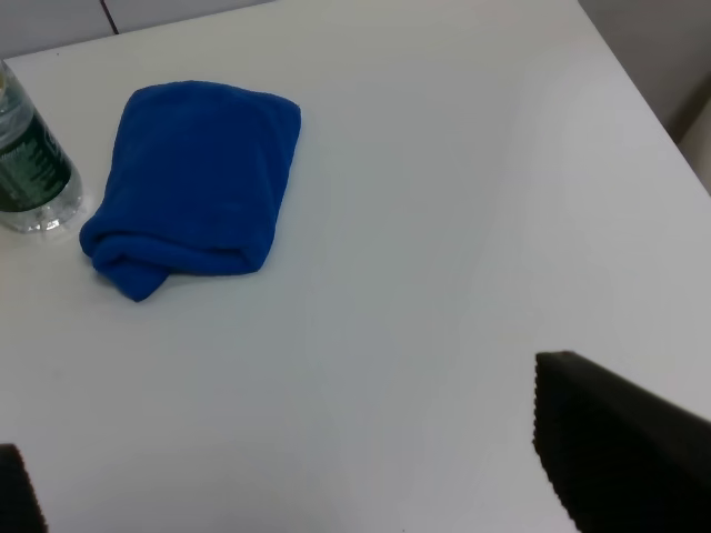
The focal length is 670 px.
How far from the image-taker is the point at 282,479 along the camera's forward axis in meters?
0.306

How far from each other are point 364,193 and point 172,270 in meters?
0.123

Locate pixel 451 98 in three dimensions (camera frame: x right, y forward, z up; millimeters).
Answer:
(67, 457, 117)

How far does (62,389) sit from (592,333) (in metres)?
0.270

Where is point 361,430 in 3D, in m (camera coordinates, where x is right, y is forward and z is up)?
(0.004, 0.317, -0.076)

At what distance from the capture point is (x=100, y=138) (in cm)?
45.7

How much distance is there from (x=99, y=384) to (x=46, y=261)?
9.5 cm

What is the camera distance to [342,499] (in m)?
0.299

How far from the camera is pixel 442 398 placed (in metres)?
0.325

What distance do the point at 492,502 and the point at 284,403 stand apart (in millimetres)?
106

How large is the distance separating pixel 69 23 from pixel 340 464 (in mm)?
396

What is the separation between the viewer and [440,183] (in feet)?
1.344

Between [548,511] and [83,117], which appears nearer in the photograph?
[548,511]

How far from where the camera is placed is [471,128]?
1.435ft

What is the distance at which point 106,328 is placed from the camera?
0.363 m

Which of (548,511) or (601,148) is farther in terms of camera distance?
(601,148)

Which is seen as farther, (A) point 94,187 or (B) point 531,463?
(A) point 94,187

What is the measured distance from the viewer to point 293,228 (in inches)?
15.60

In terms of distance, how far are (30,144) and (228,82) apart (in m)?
0.170

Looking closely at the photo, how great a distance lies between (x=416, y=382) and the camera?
330 mm

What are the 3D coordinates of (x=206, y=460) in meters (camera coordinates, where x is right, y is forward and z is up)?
(-0.068, 0.314, -0.088)
